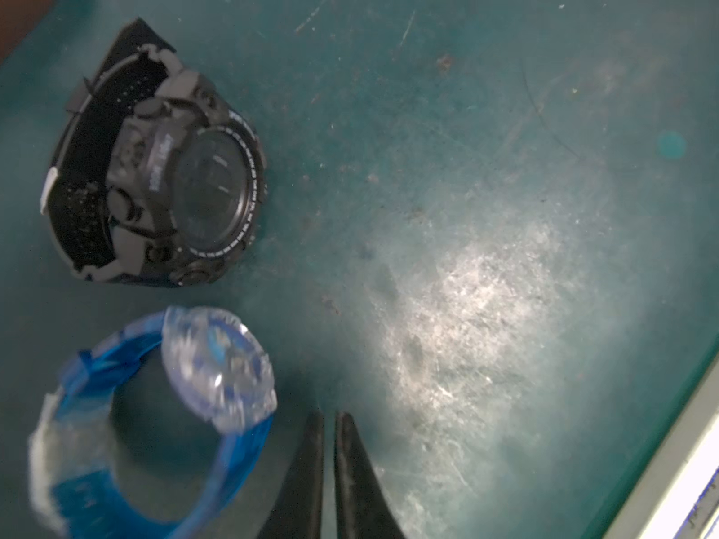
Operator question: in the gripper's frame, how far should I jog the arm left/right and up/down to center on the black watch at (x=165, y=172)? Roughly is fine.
Move 4 cm left and 7 cm up.
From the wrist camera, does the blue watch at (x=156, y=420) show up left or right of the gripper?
Hmm, left.
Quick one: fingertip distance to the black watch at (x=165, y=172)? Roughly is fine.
8 cm, roughly.
